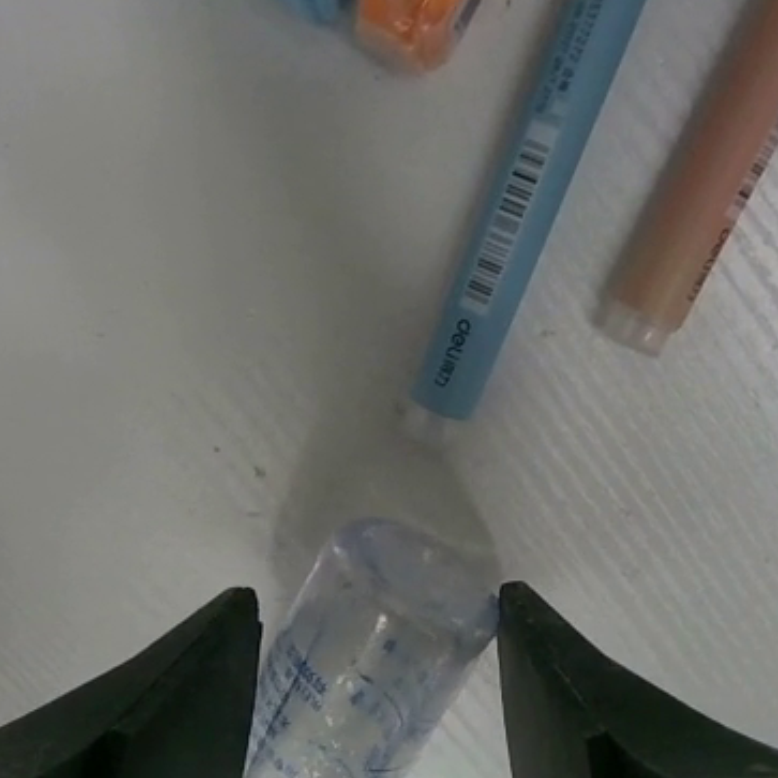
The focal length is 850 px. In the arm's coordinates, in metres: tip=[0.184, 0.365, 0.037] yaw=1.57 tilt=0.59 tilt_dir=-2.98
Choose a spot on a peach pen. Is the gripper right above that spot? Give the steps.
Peach pen: at (736, 157)
Where the gripper would land: (377, 601)
Error right in the picture ≈ 0.054 m
Error up in the picture ≈ 0.072 m
Picture right, in the arm's axes = (cos(yaw), sin(yaw)) = (cos(1.57), sin(1.57)) = (0.001, 1.000)
Picture up, in the arm's axes = (-sin(yaw), cos(yaw)) = (-1.000, 0.001)
Move = error right * picture right + error up * picture up = 0.054 * (0.001, 1.000) + 0.072 * (-1.000, 0.001) = (-0.072, 0.054) m
New position = tip + move = (0.184, 0.365) + (-0.072, 0.054) = (0.112, 0.419) m
Length of the move = sqrt((-0.072)^2 + 0.054^2) = 0.090 m
Lined up (within 0.02 m)? 0.090 >= 0.02, so no
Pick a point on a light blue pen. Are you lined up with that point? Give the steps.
Light blue pen: at (543, 187)
Where the gripper would land: (377, 601)
Error right in the picture ≈ 0.026 m
Error up in the picture ≈ 0.068 m
Picture right, in the arm's axes = (cos(yaw), sin(yaw)) = (cos(1.57), sin(1.57)) = (0.001, 1.000)
Picture up, in the arm's axes = (-sin(yaw), cos(yaw)) = (-1.000, 0.001)
Move = error right * picture right + error up * picture up = 0.026 * (0.001, 1.000) + 0.068 * (-1.000, 0.001) = (-0.068, 0.026) m
New position = tip + move = (0.184, 0.365) + (-0.068, 0.026) = (0.116, 0.391) m
Length of the move = sqrt((-0.068)^2 + 0.026^2) = 0.073 m
Lined up (within 0.02 m)? 0.073 >= 0.02, so no
